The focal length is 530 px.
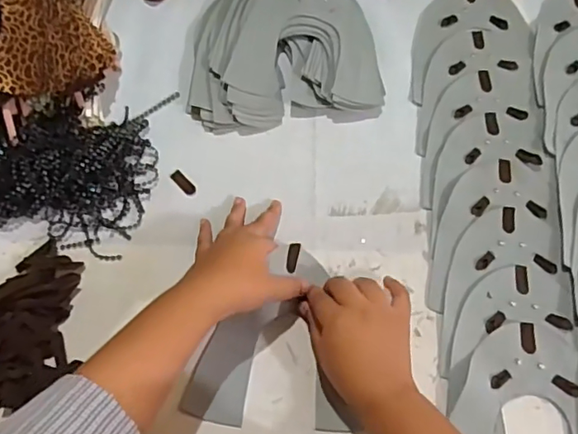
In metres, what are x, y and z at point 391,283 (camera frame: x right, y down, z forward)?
(0.092, 0.060, 0.478)

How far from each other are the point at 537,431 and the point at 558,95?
347 millimetres

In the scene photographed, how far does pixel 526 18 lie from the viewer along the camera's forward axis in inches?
24.62

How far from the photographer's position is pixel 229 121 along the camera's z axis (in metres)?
0.551

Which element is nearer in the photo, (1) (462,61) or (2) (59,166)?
(2) (59,166)

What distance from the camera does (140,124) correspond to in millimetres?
554

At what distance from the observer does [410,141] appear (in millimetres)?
558

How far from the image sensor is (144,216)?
1.703 feet

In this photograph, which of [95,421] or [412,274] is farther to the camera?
[412,274]

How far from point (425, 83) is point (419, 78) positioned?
0.010 m

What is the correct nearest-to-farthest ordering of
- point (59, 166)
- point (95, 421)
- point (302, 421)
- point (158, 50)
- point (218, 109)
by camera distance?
point (95, 421), point (302, 421), point (59, 166), point (218, 109), point (158, 50)

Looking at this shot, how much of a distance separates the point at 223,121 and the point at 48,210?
0.192 meters

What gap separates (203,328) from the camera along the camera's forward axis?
389 millimetres

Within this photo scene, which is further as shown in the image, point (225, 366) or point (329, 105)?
point (329, 105)

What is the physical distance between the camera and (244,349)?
0.466 m

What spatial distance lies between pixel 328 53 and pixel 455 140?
0.162 m

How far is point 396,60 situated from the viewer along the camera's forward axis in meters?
0.597

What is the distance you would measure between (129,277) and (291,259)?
0.153 metres

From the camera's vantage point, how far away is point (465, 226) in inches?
20.40

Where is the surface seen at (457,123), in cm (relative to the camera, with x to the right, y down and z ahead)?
(17.7, -9.8, 56.4)

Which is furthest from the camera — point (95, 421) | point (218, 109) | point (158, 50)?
point (158, 50)

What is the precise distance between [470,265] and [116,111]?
39.4 centimetres

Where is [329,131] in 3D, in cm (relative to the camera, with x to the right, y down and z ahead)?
(4.3, -9.1, 56.6)
